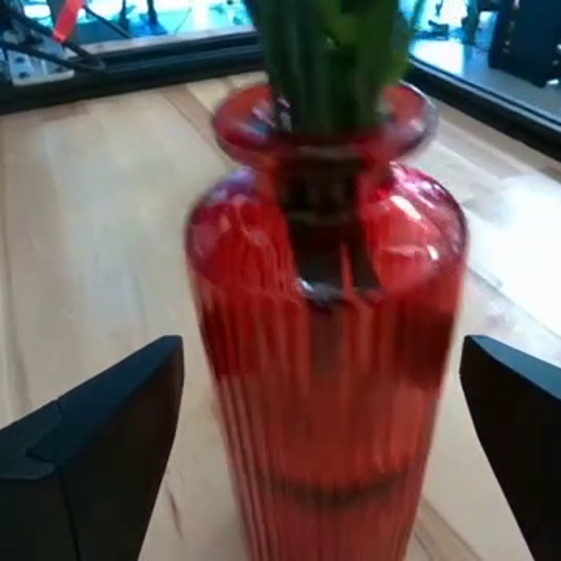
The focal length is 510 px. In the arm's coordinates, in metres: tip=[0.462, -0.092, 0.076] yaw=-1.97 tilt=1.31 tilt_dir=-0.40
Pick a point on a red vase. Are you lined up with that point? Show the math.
Red vase: pixel (323, 337)
Where the gripper would land if lowered vertically: (327, 543)
Gap right in the image ≈ -0.004 m
Gap up in the image ≈ -0.021 m, ignoring height (the point only appears above the landing spot because of the viewpoint)
Image right, in the arm's axes = (cos(yaw), sin(yaw)) = (cos(-1.97), sin(-1.97)) = (-0.389, -0.921)
Image up, in the arm's axes = (-sin(yaw), cos(yaw)) = (0.921, -0.389)
Move = gap right × image right + gap up × image up = -0.004 × (-0.389, -0.921) + (-0.021) × (0.921, -0.389) = (-0.018, 0.012) m
Target = tip + move = (0.462, -0.092) + (-0.018, 0.012) = (0.444, -0.080) m
Length of the move = √((-0.018)² + 0.012²) = 0.022 m
Lined up (within 0.02 m)? 0.022 ≥ 0.02, so no
